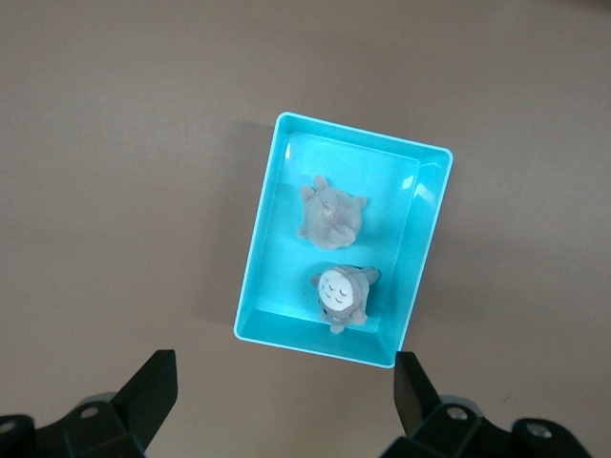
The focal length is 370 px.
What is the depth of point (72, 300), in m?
0.613
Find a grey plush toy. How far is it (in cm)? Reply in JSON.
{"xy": [342, 285], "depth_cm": 55.2}
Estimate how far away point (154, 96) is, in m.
0.570
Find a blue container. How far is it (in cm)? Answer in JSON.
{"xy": [399, 174], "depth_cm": 59.9}
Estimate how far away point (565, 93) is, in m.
0.586
